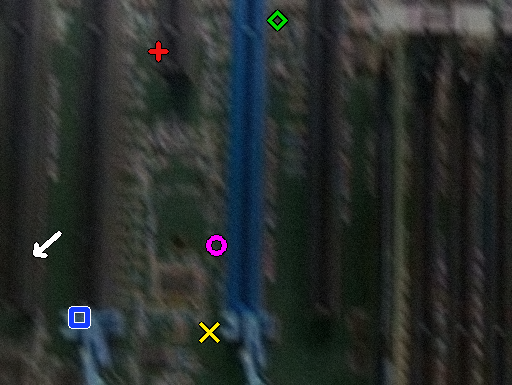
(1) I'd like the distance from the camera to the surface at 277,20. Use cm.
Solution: 21.1 centimetres
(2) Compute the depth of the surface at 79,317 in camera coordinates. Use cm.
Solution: 19.0 centimetres
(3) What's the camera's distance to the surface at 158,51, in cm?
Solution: 20.5 centimetres
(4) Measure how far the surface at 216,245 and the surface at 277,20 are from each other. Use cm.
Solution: 6.7 centimetres
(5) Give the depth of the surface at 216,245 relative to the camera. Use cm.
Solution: 20.2 centimetres
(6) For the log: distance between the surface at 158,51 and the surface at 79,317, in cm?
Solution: 7.5 centimetres
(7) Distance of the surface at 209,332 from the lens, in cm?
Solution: 19.8 centimetres
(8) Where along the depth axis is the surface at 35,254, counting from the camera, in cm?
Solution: 20.4 centimetres
